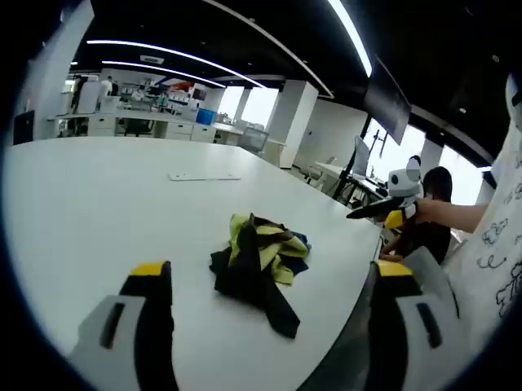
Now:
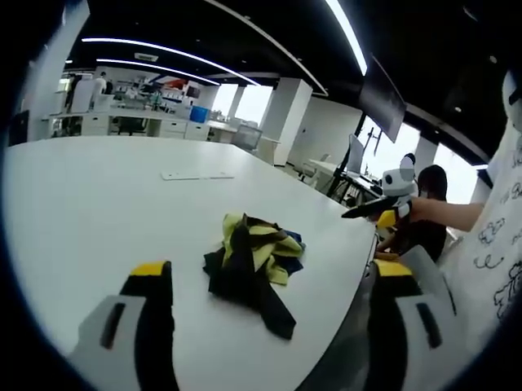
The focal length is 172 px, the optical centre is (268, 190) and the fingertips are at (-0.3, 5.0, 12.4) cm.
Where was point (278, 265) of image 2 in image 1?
[284, 265]
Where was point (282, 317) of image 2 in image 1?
[287, 316]
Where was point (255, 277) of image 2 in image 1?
[261, 276]
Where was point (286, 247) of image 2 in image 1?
[292, 247]
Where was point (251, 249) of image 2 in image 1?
[258, 248]
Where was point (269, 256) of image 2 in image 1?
[275, 255]
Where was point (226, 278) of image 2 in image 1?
[232, 276]
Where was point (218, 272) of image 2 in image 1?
[225, 271]
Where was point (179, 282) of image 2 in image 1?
[183, 281]
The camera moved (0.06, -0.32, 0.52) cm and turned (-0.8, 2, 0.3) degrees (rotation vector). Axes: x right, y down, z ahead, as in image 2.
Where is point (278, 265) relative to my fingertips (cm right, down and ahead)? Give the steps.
In image 1: (284, 265)
Lens distortion: small
With the camera's turn undone = (284, 265) rotated by (0.8, -2, -0.3) degrees = (278, 262)
Parallax in y = 262 - 265 = -3 px, too small to triangulate
Depth by eye ≈ 30.5 cm
Right of the camera ≈ 1.9 cm
Down from the camera ≈ 14.2 cm
From the fingertips = (right, down, depth) - fingertips = (1.9, 14.2, 30.5) - (-0.3, 5.0, 12.4) = (2.2, 9.2, 18.1) cm
Is that point where the fingertips would close? no
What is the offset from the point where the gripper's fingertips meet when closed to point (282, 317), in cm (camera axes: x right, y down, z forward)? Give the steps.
In image 1: (287, 316)
Lens distortion: too large to triangulate
Depth by eye ≈ 20.7 cm
Right of the camera ≈ 2.1 cm
Down from the camera ≈ 19.2 cm
From the fingertips = (right, down, depth) - fingertips = (2.1, 19.2, 20.7) - (-0.3, 5.0, 12.4) = (2.4, 14.2, 8.3) cm
Is that point where the fingertips would close? no
